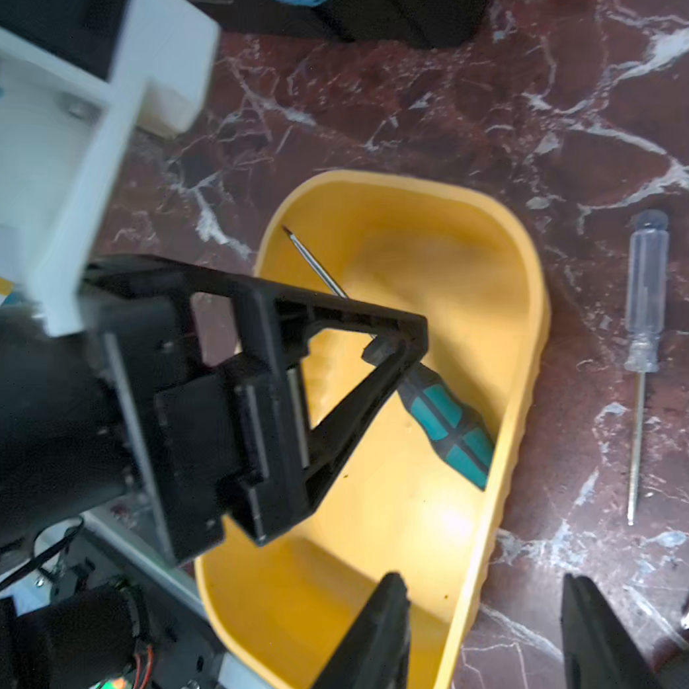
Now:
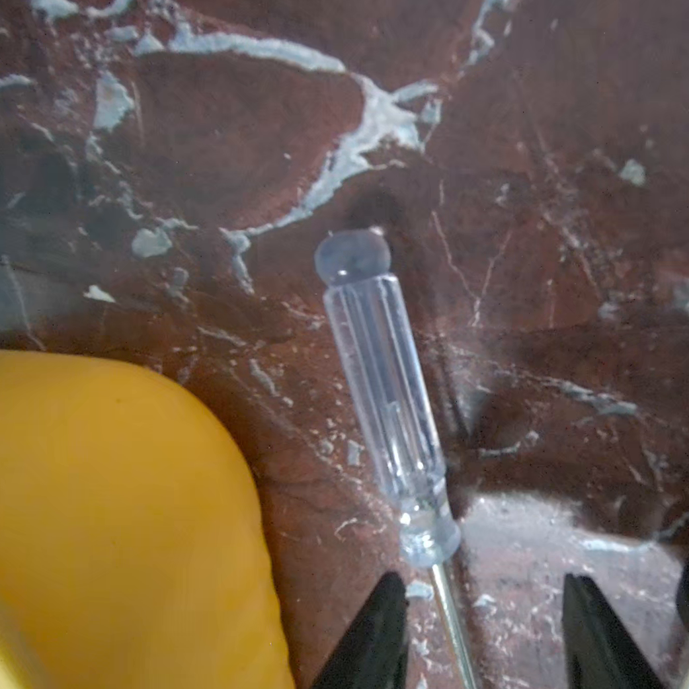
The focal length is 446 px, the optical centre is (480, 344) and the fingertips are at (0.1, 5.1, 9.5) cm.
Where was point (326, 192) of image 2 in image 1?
[638, 198]
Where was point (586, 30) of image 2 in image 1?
out of view
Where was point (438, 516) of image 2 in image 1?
[653, 349]
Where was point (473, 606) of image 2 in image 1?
[645, 423]
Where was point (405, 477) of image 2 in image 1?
[640, 327]
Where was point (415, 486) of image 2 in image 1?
[644, 333]
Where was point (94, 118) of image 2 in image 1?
[535, 148]
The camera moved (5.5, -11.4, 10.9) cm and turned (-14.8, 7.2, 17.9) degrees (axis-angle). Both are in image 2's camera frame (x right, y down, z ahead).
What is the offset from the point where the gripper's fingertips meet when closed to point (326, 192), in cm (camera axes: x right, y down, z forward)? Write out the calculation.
In image 1: (638, 198)
Lens distortion: small
Without the rotation = (638, 198) rotated by (14.8, -7.2, -17.9) degrees = (519, 24)
Parallax in x = 519 - 326 = 193 px
Pixels from centre = 519 - 480 = 39 px
Depth = (focal length * move right - pixels from centre * move ahead) / parallax = (446 * 5.5 - 39 * 10.9) / 193 = (2453 - 425.1) / 193 = 2027.9 / 193 = 10.5 cm
Right of the camera ≈ -3.6 cm
Down from the camera ≈ -3.3 cm
From the fingertips = (right, down, depth) - fingertips = (-3.6, -3.3, 10.5) - (0.1, 5.1, 9.5) = (-3.7, -8.4, 1.0) cm
Between the fingers? no
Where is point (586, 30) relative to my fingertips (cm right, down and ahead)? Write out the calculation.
In image 1: out of view, so can't triangulate
Depth by eye ≈ 8.3 cm
Right of the camera ≈ 2.0 cm
Down from the camera ≈ -5.4 cm
From the fingertips = (right, down, depth) - fingertips = (2.0, -5.4, 8.3) - (0.1, 5.1, 9.5) = (1.9, -10.5, -1.2) cm
Between the fingers? no
